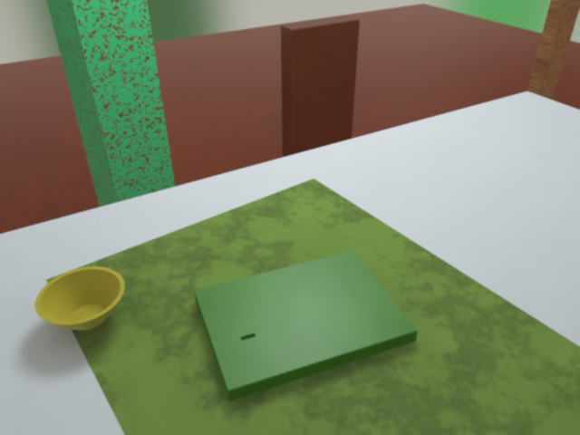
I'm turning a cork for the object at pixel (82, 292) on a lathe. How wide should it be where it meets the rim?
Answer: Roughly 7.6 cm.
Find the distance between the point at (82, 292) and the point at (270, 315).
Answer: Roughly 20.4 cm.
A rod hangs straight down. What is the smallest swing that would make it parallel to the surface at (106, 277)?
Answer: Roughly 30 deg.
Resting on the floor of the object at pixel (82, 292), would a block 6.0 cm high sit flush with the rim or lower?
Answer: No.
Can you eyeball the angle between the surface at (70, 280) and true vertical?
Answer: Roughly 30 deg.
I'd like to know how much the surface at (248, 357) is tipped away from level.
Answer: Roughly 0 deg.
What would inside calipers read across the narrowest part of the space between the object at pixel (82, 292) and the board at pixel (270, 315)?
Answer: Roughly 7.1 cm.
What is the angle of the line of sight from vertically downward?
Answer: Roughly 56 deg.
